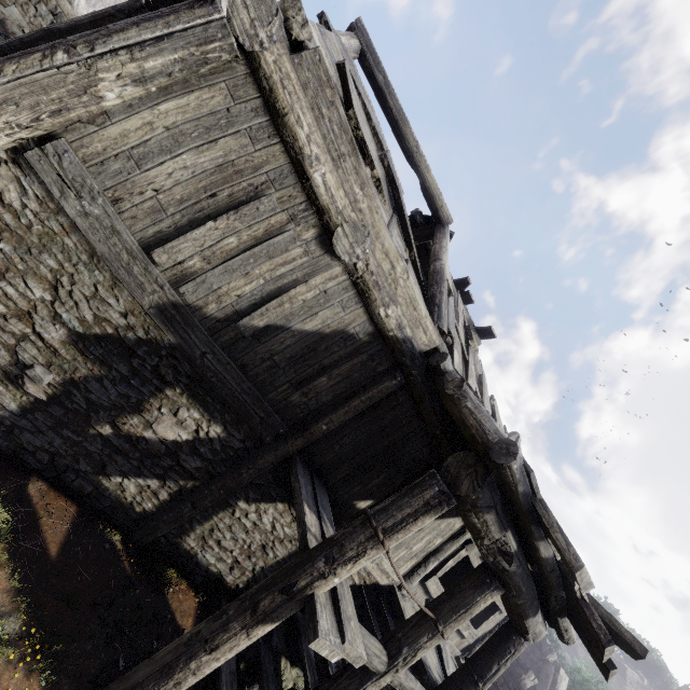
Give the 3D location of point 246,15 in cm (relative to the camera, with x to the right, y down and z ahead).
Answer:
(-101, -338, 354)

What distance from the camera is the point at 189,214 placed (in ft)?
13.2

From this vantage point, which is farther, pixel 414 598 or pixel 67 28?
pixel 67 28

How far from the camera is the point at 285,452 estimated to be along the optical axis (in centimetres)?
549

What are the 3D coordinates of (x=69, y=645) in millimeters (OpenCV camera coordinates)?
(-3003, 3274, 3762)

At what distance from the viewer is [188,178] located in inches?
154

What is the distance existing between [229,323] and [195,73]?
2.74 metres

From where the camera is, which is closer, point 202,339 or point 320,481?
point 202,339

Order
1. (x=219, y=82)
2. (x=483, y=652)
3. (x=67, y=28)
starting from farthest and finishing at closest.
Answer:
(x=67, y=28), (x=483, y=652), (x=219, y=82)

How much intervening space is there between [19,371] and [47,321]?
0.71 meters

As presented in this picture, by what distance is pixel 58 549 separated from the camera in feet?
13.9

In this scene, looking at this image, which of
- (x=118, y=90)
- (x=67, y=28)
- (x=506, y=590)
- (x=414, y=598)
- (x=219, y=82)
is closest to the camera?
(x=118, y=90)

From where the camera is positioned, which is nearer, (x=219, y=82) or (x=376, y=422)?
(x=219, y=82)

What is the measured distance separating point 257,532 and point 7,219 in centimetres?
548

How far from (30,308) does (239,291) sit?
2243 millimetres

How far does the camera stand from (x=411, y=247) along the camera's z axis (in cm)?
607

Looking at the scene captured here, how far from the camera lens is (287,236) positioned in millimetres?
4434

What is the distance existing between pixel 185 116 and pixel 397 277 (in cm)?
324

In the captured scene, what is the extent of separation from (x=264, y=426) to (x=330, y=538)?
202 centimetres

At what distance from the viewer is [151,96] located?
141 inches

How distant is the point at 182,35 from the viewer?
10.8ft

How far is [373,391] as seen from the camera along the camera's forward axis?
221 inches

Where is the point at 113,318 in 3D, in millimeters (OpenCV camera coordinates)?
(-2749, -314, 4102)
